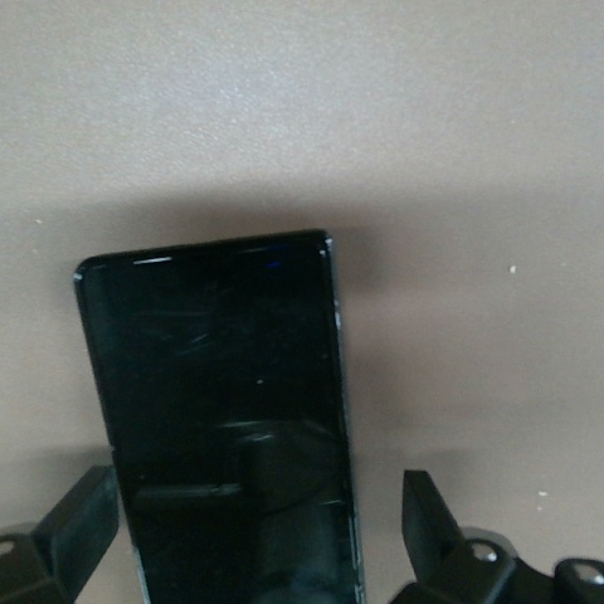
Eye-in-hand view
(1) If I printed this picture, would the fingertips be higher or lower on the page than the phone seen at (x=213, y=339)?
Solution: lower
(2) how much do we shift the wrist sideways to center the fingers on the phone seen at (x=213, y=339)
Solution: left 1.2 cm
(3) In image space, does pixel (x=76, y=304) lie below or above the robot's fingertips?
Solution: above
